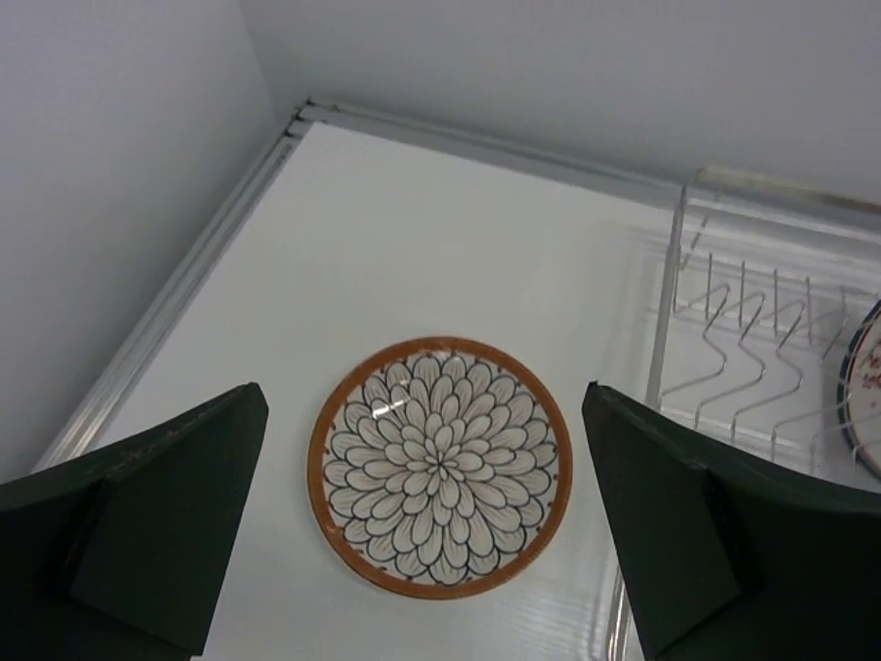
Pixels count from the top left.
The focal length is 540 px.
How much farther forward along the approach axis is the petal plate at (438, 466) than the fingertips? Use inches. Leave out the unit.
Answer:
4.6
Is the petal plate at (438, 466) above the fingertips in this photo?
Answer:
no
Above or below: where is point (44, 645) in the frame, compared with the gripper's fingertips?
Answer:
below
